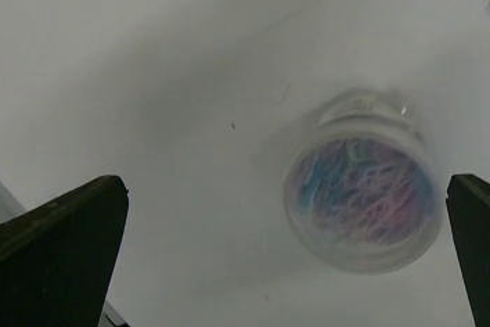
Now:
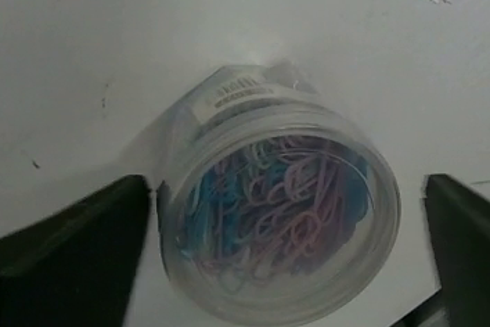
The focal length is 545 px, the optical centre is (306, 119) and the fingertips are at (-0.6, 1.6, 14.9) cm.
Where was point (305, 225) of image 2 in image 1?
[382, 207]
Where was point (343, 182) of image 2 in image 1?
[416, 188]
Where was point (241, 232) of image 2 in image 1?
[338, 202]
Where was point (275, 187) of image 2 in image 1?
[365, 178]
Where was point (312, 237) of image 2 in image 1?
[386, 216]
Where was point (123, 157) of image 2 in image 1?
[283, 132]
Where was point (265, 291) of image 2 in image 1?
[350, 246]
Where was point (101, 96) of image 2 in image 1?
[284, 91]
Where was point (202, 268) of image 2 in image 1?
[312, 221]
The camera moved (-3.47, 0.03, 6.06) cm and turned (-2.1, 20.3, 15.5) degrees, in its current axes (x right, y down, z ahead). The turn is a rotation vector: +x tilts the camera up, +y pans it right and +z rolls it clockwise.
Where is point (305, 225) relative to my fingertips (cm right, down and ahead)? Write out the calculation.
In image 1: (382, 207)
Lens distortion: small
With the camera's turn undone = (382, 207) rotated by (2.1, -20.3, -15.5) degrees = (207, 190)
Parallax in x = 207 - 305 = -98 px
Pixels from centre = 207 - 306 = -99 px
Depth = (focal length * move right - pixels from centre * move ahead) / parallax = (545 * (-3.47) - (-99) * 6.06) / (-98) = (-1891.15 - (-599.94)) / (-98) = -1291.21 / (-98) = 13.2 cm
Right of the camera = (x - centre x) * depth / focal length = (305 - 306) * 13.2 / 545 = 0.0 cm
Down from the camera = (y - centre y) * depth / focal length = (225 - 119) * 13.2 / 545 = 2.6 cm
From the fingertips = (right, down, depth) - fingertips = (0.0, 2.6, 13.2) - (-0.6, 1.6, 14.9) = (0.6, 1.0, -1.7) cm
Would closing now pinch that exact spot? yes
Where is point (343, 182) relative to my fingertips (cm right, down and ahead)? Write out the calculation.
In image 1: (416, 188)
Lens distortion: small
With the camera's turn undone = (416, 188) rotated by (2.1, -20.3, -15.5) degrees = (235, 162)
Parallax in x = 235 - 343 = -108 px
Pixels from centre = 235 - 306 = -71 px
Depth = (focal length * move right - pixels from centre * move ahead) / parallax = (545 * (-3.47) - (-71) * 6.06) / (-108) = (-1891.15 - (-430.26)) / (-108) = -1460.89 / (-108) = 13.5 cm
Right of the camera = (x - centre x) * depth / focal length = (343 - 306) * 13.5 / 545 = 0.9 cm
Down from the camera = (y - centre y) * depth / focal length = (182 - 119) * 13.5 / 545 = 1.6 cm
From the fingertips = (right, down, depth) - fingertips = (0.9, 1.6, 13.5) - (-0.6, 1.6, 14.9) = (1.5, 0.0, -1.4) cm
Would closing now pinch that exact spot? maybe
